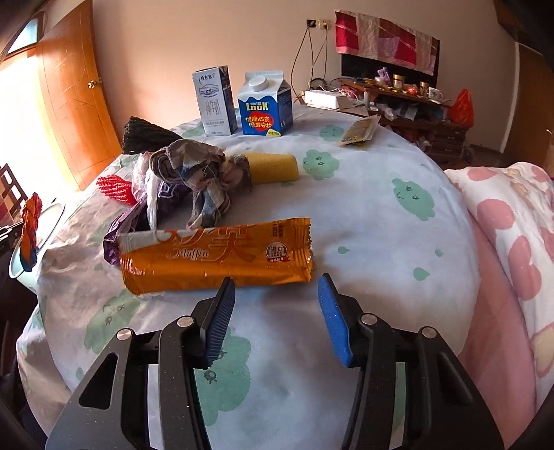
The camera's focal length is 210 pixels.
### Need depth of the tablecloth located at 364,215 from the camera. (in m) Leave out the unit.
0.177

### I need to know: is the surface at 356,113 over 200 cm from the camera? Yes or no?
No.

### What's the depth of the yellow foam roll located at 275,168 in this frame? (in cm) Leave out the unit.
21.6

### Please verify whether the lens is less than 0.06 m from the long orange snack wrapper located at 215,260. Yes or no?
No.

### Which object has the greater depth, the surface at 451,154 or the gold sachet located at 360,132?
surface at 451,154

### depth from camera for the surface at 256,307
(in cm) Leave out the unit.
12.7

